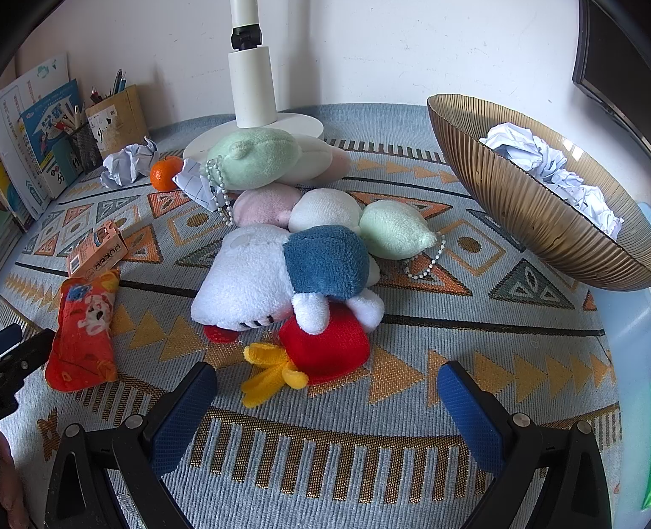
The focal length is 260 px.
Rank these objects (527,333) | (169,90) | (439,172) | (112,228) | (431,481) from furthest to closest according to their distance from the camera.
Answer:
(169,90), (439,172), (112,228), (527,333), (431,481)

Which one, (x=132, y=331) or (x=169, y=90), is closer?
(x=132, y=331)

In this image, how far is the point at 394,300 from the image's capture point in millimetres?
139

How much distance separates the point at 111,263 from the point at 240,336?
14.1 cm

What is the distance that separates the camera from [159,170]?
212mm

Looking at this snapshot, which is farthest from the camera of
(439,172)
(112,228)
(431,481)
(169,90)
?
(169,90)

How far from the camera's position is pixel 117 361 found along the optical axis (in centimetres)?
11.2

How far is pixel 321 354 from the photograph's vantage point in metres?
0.109

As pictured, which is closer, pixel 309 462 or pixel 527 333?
pixel 309 462

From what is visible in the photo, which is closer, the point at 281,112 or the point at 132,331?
the point at 132,331

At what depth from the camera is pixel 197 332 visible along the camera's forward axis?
0.128 metres

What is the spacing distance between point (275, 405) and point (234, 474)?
0.039m

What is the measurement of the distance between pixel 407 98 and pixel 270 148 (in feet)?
0.928

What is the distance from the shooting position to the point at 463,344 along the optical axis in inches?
4.68

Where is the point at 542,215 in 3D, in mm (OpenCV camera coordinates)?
(124, -31, 109)

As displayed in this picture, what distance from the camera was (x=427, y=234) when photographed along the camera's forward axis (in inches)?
5.21

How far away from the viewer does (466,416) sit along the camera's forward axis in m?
0.074

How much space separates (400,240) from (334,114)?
282 millimetres

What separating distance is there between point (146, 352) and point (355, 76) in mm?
392

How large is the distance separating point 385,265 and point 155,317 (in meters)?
0.146

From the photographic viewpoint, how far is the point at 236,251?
11.5 centimetres

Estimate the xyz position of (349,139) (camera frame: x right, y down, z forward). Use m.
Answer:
(0.027, -0.147, 0.278)

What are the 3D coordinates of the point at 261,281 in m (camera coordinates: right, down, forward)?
(-0.027, 0.007, 0.109)
